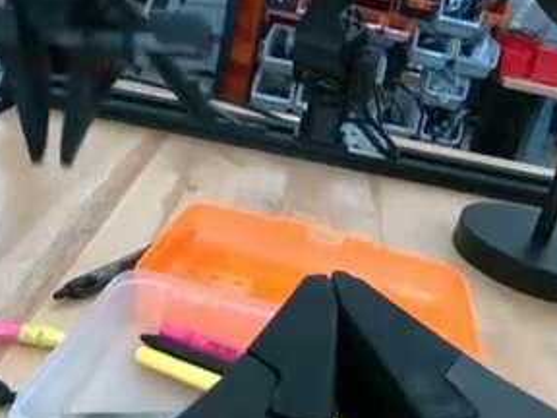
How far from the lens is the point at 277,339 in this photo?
0.256 feet

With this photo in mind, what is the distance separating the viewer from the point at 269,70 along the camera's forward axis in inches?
105.84

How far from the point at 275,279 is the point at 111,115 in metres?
0.397

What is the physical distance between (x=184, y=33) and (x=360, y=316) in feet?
0.992

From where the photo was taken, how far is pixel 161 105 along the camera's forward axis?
31.20 inches

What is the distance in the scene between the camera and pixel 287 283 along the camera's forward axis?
46.0 cm

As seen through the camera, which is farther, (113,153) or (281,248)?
(113,153)

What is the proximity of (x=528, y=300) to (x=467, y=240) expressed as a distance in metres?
0.081

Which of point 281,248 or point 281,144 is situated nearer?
point 281,248

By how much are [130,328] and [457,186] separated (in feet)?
1.674

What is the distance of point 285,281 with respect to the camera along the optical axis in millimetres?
463

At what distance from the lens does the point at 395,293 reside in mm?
476

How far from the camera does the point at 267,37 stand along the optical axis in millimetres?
2738

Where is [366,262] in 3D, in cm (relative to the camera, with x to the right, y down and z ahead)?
(6.7, 4.0, 48.0)

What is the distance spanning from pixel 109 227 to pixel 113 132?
24.3 centimetres

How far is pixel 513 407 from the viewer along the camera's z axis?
0.202ft

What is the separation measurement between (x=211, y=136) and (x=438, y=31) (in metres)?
1.878

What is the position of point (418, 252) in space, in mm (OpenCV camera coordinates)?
(129, 40, 577)

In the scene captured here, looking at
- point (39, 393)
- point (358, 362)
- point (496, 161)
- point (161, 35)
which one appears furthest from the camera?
point (496, 161)

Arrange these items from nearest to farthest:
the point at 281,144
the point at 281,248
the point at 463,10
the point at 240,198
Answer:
the point at 281,248
the point at 240,198
the point at 281,144
the point at 463,10

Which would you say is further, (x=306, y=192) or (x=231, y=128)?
(x=231, y=128)

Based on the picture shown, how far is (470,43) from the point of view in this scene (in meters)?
2.388

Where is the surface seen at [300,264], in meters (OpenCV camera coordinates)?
(0.017, 0.042, 0.484)
